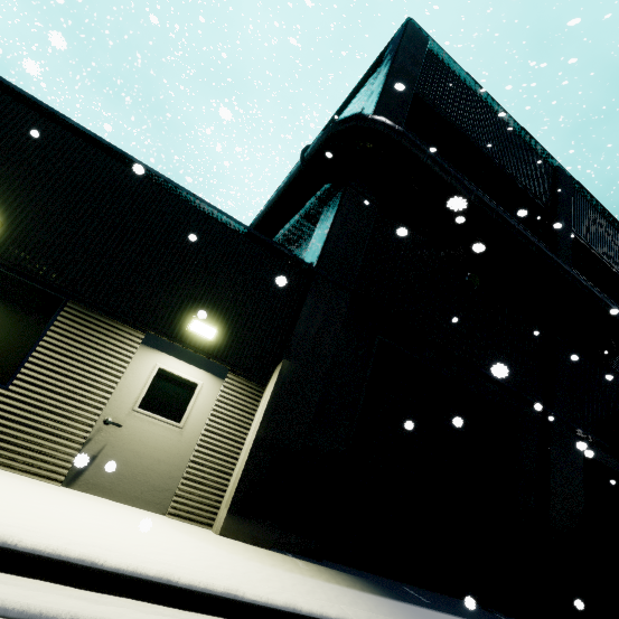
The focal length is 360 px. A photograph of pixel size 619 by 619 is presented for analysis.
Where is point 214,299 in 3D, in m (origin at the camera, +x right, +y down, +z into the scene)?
(-1.73, -0.18, 6.45)

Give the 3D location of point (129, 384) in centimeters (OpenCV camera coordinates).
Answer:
(-280, 116, 553)

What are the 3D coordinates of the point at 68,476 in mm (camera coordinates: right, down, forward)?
(-3330, 2303, 4919)

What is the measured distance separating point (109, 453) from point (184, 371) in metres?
1.56

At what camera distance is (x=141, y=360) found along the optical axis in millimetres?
5690

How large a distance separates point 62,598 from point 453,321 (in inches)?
351

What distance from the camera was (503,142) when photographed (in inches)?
509

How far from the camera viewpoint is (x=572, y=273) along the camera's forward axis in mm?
10609

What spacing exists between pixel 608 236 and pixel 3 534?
20.1 m

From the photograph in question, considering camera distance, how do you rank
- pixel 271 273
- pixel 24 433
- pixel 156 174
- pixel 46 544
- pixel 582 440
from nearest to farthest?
pixel 46 544 → pixel 24 433 → pixel 156 174 → pixel 271 273 → pixel 582 440

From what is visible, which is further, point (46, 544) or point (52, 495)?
point (52, 495)

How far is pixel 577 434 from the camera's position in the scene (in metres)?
10.8

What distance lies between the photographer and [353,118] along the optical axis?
8.32 meters

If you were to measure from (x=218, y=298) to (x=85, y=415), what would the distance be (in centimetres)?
271

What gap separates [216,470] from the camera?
5792 mm

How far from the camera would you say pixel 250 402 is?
20.7ft

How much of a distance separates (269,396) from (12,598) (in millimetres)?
4142

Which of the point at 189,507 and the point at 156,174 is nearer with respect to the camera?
the point at 189,507

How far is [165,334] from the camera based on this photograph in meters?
5.91

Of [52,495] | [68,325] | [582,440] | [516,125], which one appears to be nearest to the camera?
[52,495]

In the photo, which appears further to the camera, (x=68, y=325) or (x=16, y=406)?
(x=68, y=325)

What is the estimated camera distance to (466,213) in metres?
9.24

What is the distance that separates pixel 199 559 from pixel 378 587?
358cm
